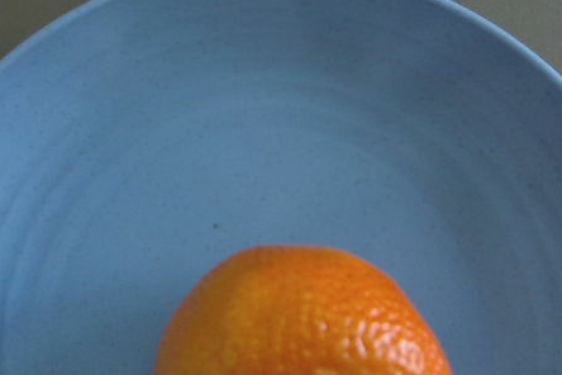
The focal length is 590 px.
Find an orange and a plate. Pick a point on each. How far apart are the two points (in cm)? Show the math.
Orange: at (287, 327), depth ~ 11.5 cm
Plate: at (220, 108), depth ~ 19.3 cm
Gap in the image plane ~ 4.5 cm
Depth gap = 19.3 - 11.5 = 7.8 cm
Total distance = sqrt(gap in the image plane**2 + depth gap**2) = sqrt(4.5**2 + 7.8**2) = 9.0 cm
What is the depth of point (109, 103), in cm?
18.5
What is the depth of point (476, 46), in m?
0.173
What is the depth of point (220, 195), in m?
0.191
